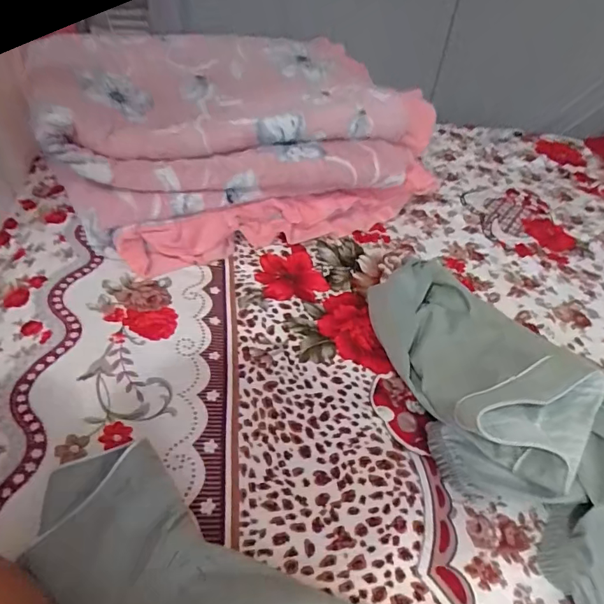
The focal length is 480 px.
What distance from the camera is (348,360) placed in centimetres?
46.3

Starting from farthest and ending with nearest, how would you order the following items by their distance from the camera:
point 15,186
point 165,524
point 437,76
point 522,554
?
point 437,76
point 15,186
point 522,554
point 165,524

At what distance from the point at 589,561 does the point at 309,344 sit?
272 millimetres

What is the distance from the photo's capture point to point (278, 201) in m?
0.578

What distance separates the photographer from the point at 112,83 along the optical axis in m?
0.547

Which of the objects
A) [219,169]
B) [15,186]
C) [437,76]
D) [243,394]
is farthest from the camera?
[437,76]

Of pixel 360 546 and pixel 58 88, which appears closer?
pixel 360 546

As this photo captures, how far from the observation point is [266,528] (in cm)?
33.6

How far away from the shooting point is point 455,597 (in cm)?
32.0

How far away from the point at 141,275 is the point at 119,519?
26.8cm

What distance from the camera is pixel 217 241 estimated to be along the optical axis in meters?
0.541

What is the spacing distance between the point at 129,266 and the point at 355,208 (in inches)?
11.37

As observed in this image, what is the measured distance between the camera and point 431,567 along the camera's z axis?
33.1 centimetres

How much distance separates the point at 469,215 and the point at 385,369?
34.5 cm

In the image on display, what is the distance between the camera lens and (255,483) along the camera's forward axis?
1.182 ft

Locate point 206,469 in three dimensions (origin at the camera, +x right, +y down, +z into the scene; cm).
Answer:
(-7.2, 12.7, 36.6)

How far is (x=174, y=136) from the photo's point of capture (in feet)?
1.776

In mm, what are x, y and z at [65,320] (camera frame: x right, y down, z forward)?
(-220, 17, 450)

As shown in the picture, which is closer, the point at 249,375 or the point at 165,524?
the point at 165,524

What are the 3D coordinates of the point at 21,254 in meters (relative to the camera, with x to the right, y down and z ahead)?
(-0.294, -0.050, 0.508)

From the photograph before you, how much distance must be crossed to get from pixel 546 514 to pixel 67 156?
1.710ft

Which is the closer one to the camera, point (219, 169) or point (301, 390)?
point (301, 390)

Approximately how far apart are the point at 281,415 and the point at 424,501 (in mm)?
130
